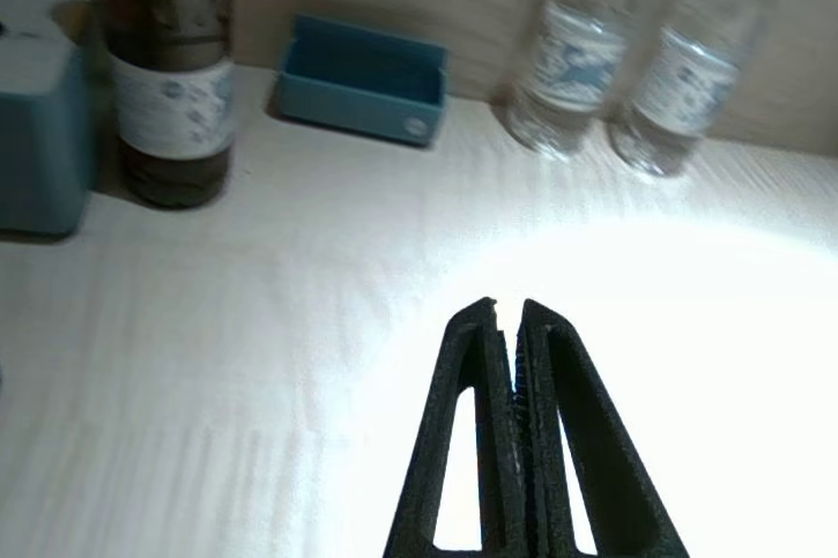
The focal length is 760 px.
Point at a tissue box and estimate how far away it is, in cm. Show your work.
Pixel: (363, 77)
Opposite edges: (282, 63), (444, 98)
Span in the image = sqrt((444 - 282)^2 + (98 - 63)^2) = 166 px
True span ≈ 11.5 cm
Distance = focal length * true span / span in the image = 760 * 11.5 / 166 = 52.7 cm
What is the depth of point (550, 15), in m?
0.51
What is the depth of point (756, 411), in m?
0.44
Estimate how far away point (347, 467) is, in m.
0.35
